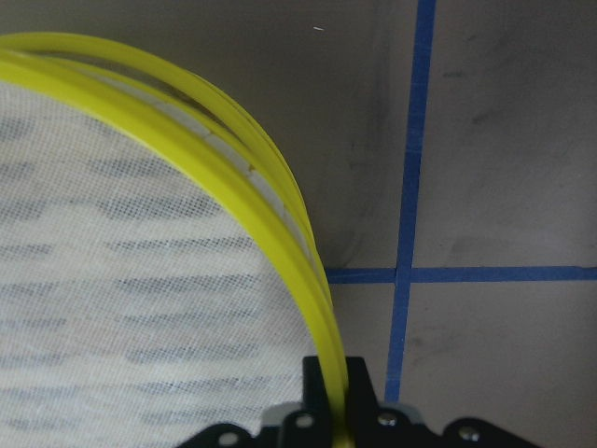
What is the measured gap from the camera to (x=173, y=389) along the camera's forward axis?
0.161 metres

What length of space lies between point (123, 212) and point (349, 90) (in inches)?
5.80

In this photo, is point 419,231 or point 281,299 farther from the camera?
point 419,231

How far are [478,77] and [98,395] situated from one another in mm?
244

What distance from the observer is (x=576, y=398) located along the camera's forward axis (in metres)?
0.309

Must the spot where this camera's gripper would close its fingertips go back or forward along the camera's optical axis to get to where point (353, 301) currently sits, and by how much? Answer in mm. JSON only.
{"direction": "forward", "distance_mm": 113}

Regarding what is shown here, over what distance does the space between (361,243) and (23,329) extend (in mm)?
176

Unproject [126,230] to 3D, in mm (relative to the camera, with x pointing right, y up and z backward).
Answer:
(-59, -3, -143)

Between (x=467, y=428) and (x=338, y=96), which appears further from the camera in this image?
(x=338, y=96)

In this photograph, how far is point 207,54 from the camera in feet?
0.748

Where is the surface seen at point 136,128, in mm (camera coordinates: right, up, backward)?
(-40, 22, -102)

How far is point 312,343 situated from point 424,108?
0.156 meters

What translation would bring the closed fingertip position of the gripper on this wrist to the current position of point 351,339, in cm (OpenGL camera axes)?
(2.0, -1.7, -12.0)

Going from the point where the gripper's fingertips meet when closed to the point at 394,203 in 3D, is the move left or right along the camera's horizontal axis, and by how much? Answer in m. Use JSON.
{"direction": "right", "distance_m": 0.043}

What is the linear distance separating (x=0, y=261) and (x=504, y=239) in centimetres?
26.1

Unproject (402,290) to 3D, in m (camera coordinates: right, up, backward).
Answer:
(0.062, -0.044, -0.274)

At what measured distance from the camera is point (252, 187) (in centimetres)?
11.3

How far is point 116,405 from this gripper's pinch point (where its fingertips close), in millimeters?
82

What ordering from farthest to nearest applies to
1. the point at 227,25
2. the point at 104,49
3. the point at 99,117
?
the point at 227,25
the point at 104,49
the point at 99,117

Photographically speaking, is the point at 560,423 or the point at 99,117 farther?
the point at 560,423

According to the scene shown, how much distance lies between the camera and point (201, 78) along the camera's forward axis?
0.692 feet

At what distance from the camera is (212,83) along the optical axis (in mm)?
232

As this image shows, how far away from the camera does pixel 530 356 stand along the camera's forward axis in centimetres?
29.6

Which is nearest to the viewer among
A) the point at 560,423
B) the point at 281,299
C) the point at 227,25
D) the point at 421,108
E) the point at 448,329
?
the point at 281,299

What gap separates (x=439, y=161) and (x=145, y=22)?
0.583 ft

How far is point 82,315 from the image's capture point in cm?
15.2

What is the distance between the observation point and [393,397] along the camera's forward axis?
0.964ft
